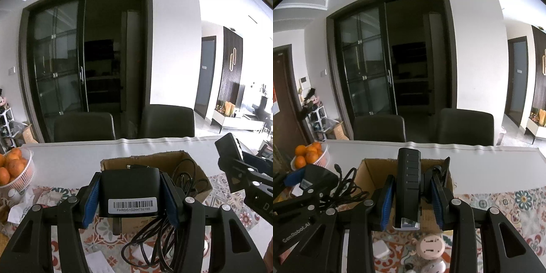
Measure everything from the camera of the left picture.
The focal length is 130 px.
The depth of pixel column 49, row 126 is 152 cm.
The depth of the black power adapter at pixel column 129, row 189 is 9 cm.
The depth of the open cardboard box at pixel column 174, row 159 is 36 cm.
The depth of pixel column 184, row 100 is 148 cm.
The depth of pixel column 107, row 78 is 284 cm.
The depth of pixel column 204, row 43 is 238 cm.
